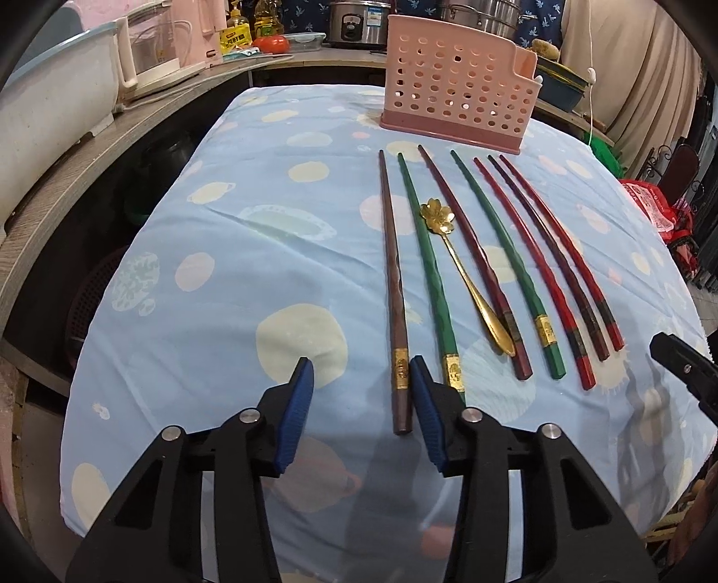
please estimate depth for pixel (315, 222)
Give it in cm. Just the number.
18.3

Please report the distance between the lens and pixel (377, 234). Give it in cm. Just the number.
17.8

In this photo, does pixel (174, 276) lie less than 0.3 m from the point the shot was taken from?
Yes

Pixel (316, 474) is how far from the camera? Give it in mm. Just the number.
98

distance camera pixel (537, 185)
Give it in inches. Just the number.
9.4

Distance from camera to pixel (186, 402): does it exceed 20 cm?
No

